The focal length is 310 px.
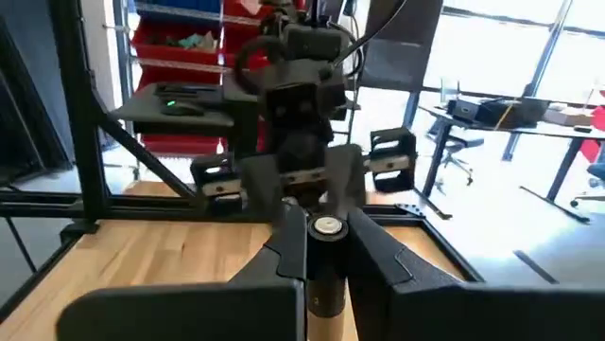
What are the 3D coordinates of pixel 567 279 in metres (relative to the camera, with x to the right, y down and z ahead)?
(1.675, 0.693, 1.918)

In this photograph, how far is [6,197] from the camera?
2.079 ft

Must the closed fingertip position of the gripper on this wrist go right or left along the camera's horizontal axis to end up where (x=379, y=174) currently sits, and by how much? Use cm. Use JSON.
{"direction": "right", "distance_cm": 5.8}

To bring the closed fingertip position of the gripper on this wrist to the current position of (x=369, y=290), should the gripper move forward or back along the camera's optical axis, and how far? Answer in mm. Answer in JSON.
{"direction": "back", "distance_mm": 35}

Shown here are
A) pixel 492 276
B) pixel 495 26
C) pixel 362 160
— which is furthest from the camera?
pixel 495 26

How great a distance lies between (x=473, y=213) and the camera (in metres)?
2.69

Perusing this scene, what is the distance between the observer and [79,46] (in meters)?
0.51

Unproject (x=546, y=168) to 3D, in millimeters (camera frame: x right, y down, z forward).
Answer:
(2663, -23, 3309)

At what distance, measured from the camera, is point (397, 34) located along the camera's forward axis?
333.5cm

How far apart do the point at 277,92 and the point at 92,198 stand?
55.5 centimetres

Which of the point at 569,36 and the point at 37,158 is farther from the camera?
the point at 569,36

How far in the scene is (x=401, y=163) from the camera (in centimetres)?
26.7

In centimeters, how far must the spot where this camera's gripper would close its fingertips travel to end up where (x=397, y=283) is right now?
5.0

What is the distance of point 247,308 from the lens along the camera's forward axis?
0.116 feet

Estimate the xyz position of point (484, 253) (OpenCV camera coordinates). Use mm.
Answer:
(1261, 577, 2112)

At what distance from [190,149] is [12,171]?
4.396 ft

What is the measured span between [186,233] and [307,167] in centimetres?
44.5

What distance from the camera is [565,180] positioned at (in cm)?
305.0

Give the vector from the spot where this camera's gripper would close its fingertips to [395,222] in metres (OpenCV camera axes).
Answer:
(0.213, 0.106, 0.629)

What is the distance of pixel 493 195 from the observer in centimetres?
311.9

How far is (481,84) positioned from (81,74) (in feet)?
13.32

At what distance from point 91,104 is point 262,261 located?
0.62 meters

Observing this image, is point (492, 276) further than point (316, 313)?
Yes

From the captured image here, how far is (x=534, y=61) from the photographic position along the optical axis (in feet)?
11.70

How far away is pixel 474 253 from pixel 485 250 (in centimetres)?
11.1

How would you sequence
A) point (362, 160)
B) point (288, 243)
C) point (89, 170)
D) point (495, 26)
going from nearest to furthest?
point (288, 243) < point (362, 160) < point (89, 170) < point (495, 26)

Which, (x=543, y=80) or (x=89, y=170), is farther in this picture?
(x=543, y=80)
